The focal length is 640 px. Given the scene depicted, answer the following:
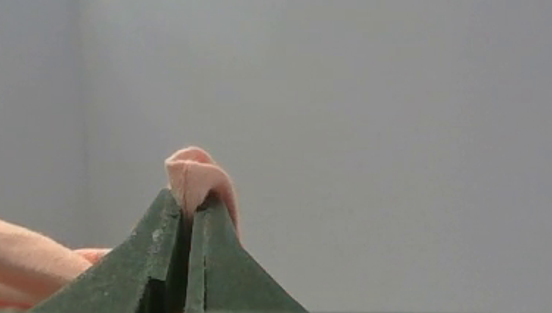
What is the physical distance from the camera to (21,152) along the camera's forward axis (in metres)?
1.066

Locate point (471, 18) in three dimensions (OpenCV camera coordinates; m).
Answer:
(0.217, -0.155, 0.726)

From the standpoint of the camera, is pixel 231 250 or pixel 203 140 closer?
pixel 231 250

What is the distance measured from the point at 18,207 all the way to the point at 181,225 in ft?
3.464

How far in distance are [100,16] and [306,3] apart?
408mm

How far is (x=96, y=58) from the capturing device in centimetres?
109.0

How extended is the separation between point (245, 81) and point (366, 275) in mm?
316

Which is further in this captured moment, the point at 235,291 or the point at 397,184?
the point at 397,184

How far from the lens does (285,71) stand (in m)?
0.875

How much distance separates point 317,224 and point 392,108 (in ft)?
0.671

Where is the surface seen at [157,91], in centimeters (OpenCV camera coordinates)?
(-19.4, -10.6, 102.3)

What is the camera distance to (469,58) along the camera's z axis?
2.421 ft

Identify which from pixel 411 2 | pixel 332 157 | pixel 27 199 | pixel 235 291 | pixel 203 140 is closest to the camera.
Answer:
pixel 235 291

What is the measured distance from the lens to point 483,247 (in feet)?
2.583

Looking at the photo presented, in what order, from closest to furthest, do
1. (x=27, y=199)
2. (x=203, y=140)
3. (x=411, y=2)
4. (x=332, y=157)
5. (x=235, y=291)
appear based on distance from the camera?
(x=235, y=291)
(x=411, y=2)
(x=332, y=157)
(x=203, y=140)
(x=27, y=199)

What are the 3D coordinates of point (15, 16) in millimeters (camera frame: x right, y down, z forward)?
(-440, -235, 1026)

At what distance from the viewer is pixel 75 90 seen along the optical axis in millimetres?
1143

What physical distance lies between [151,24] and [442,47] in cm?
46.7

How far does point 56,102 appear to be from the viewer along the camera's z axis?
1.113 metres

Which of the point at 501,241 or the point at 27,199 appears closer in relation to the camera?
the point at 501,241

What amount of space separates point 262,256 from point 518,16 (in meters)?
0.496

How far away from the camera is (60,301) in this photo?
7.9 cm

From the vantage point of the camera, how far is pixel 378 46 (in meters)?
0.793
